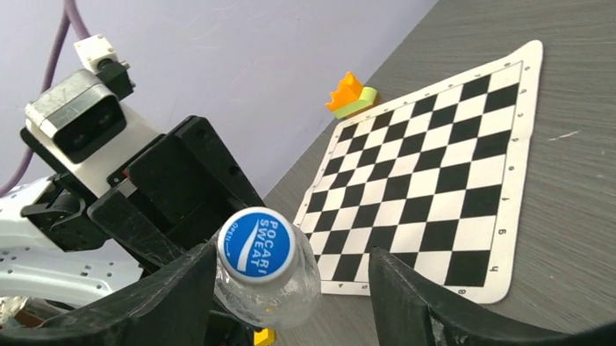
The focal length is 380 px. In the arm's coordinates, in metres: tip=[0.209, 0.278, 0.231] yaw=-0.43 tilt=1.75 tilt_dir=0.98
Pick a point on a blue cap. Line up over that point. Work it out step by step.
Blue cap: pixel (255, 243)
Where the gripper would land: (290, 254)
Error right in the picture ~ -0.001 m
Error up in the picture ~ -0.007 m, after correcting for the viewing angle (in raw pixels, the point is above the landing spot)
Picture right, in the arm's axes = (cos(yaw), sin(yaw)) = (cos(-0.43), sin(-0.43)) = (0.909, -0.417)
Picture up, in the arm's axes = (-sin(yaw), cos(yaw)) = (0.417, 0.909)
Move = error right * picture right + error up * picture up = -0.001 * (0.909, -0.417) + (-0.007) * (0.417, 0.909) = (-0.004, -0.006) m
New position = tip + move = (0.209, 0.278) + (-0.004, -0.006) = (0.205, 0.272) m
Length of the move = sqrt((-0.004)**2 + (-0.006)**2) = 0.007 m
Lined up to begin with (within 0.02 m)? 0.007 < 0.02, so yes
